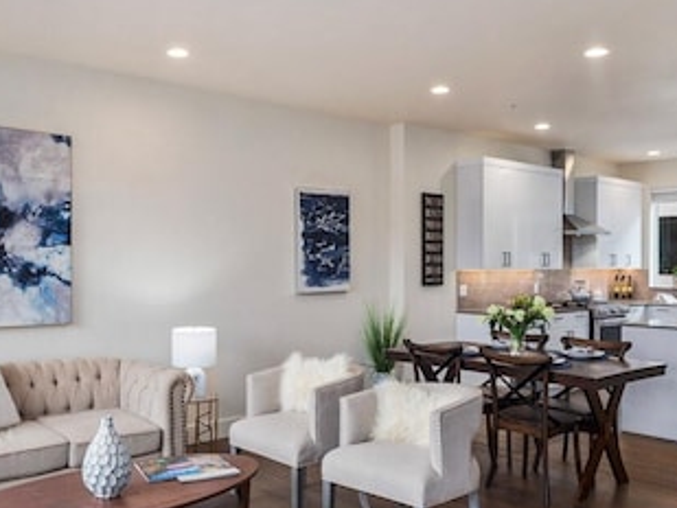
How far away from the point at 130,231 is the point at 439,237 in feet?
11.0

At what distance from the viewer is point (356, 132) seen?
21.8 ft

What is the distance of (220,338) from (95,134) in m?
1.82

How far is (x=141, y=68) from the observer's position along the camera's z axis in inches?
192

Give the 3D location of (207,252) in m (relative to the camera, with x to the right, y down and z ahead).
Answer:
(-1.05, 0.00, 5.41)

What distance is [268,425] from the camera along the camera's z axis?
3.73 m

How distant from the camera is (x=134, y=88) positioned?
5.06m

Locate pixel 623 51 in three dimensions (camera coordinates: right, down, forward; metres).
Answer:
(1.83, -1.29, 4.77)

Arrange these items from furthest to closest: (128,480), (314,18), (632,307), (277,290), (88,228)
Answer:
(632,307), (277,290), (88,228), (314,18), (128,480)

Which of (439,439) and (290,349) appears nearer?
(439,439)

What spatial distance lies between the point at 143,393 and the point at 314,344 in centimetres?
226

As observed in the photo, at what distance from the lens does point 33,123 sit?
14.9 feet

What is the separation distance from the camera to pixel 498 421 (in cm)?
431

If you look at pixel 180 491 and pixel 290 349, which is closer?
pixel 180 491

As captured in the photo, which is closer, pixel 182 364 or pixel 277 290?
pixel 182 364

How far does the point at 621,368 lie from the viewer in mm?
4357

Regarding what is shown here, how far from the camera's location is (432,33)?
14.2 feet

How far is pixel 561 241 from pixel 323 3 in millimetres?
5351

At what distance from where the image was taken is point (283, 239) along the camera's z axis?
19.6ft

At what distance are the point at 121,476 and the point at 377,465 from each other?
1.16 metres

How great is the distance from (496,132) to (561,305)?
6.96 ft

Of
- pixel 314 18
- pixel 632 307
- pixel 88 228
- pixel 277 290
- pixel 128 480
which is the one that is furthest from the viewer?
pixel 632 307

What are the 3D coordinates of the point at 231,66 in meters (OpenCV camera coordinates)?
(-0.76, -1.28, 4.88)
